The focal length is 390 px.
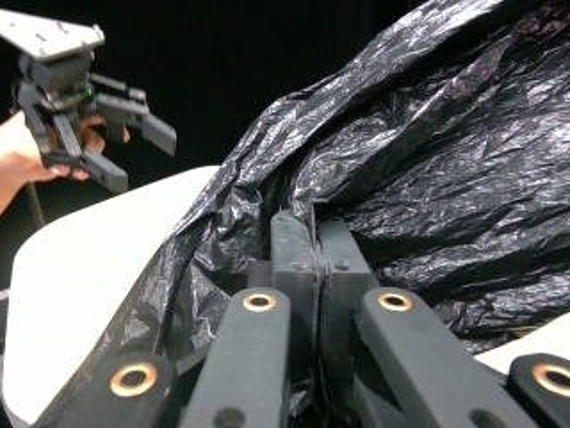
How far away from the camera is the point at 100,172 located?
31.3 centimetres

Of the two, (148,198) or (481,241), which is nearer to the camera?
(481,241)

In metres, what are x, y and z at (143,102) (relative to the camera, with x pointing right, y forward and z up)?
(-0.141, 0.380, 0.111)

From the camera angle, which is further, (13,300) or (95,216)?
(95,216)

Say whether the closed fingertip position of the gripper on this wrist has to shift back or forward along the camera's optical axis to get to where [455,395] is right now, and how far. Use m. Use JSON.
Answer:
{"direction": "back", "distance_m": 0.062}

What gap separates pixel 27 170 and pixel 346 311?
393mm

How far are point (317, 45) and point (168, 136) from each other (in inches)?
48.46

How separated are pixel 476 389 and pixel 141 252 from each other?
30.5cm

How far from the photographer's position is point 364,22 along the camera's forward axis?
1.486m

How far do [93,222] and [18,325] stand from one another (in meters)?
0.100

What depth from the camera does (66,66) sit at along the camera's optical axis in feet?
1.049

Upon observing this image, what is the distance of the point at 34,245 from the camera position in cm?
26.5

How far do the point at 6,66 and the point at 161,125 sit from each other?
3.150 ft

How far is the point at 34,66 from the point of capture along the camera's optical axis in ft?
1.012

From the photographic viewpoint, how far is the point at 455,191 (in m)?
0.126

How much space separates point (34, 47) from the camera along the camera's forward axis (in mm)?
295

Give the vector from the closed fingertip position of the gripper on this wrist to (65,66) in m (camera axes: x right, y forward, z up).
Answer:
(-0.190, 0.205, 0.131)

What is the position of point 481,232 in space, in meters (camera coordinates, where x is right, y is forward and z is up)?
(0.060, 0.121, -0.006)

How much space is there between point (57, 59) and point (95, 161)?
93 mm

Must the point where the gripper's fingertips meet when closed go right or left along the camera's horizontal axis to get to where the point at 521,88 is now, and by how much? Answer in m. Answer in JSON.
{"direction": "right", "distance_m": 0.078}

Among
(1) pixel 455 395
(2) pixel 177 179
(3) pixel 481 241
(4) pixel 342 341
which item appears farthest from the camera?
(2) pixel 177 179

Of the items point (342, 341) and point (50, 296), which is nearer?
point (342, 341)

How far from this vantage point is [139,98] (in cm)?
37.9

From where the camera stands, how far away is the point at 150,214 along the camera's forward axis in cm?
31.1

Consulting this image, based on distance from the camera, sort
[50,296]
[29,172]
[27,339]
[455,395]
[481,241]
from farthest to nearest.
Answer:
[29,172]
[50,296]
[27,339]
[481,241]
[455,395]

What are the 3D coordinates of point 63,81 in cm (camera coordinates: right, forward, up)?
(-19.3, 32.6, 11.5)

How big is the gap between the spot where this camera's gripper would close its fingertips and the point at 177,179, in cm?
22.2
